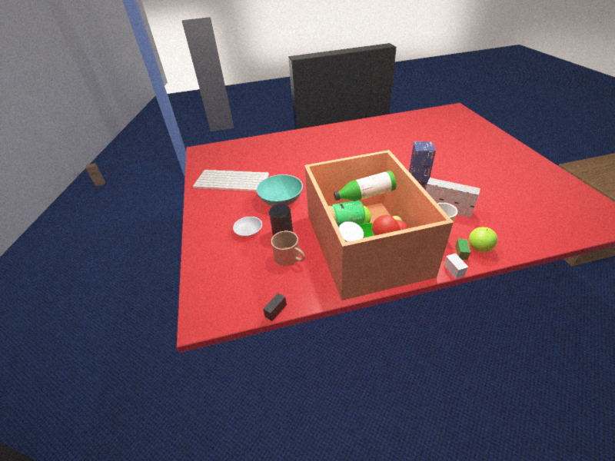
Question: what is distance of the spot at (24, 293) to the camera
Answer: 220 cm.

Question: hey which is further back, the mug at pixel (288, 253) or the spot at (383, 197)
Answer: The spot at (383, 197).

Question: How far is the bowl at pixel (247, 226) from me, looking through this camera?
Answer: 125 cm.

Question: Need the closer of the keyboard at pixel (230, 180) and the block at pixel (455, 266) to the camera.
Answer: The block.

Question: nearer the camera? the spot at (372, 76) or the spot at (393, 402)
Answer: The spot at (393, 402).

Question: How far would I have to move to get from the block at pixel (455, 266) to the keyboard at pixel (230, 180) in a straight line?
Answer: 95 cm.

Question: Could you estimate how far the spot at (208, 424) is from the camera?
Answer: 155 cm.

